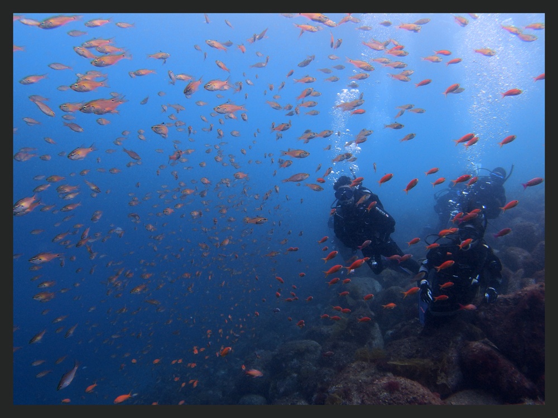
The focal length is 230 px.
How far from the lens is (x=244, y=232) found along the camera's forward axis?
16.0 meters

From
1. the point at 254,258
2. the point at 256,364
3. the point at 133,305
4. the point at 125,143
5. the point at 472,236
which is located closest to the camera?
the point at 472,236

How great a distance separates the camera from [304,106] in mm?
9531

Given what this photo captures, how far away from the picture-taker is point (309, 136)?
8.66m

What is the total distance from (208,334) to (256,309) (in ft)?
29.4

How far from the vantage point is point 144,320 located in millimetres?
26641

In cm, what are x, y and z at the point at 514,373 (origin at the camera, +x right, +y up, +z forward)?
(405, -284, 390)

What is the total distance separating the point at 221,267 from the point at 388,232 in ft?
31.9

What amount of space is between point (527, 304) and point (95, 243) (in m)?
64.8

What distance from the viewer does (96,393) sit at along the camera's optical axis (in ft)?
59.1

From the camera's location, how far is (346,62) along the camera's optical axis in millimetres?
32250

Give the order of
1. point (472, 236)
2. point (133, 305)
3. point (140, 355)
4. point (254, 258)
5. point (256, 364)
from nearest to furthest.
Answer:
point (472, 236), point (256, 364), point (140, 355), point (254, 258), point (133, 305)

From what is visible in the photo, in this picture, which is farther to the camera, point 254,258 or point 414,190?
point 414,190

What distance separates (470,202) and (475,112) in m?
103

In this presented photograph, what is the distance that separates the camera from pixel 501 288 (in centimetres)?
702

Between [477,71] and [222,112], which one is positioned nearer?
[222,112]

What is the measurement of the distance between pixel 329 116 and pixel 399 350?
6383cm

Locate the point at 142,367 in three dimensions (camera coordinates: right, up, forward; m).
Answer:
(-11.88, -13.77, 19.62)

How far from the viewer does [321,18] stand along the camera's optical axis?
24.4 ft

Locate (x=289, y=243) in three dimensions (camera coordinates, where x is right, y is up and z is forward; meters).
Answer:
(1.76, -5.95, 38.62)

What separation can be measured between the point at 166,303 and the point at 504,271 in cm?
3209

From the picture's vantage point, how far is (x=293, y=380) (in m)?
6.89

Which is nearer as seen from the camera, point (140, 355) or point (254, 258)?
point (140, 355)
